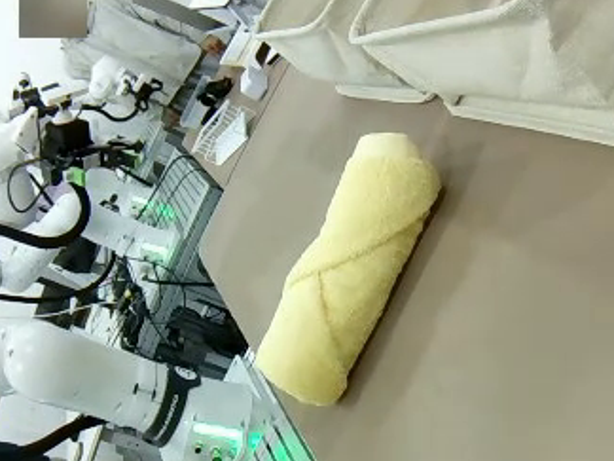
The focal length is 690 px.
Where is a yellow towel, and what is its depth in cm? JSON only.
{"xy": [338, 289], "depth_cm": 53.1}
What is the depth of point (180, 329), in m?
2.383
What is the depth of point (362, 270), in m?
0.528
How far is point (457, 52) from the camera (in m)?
0.405
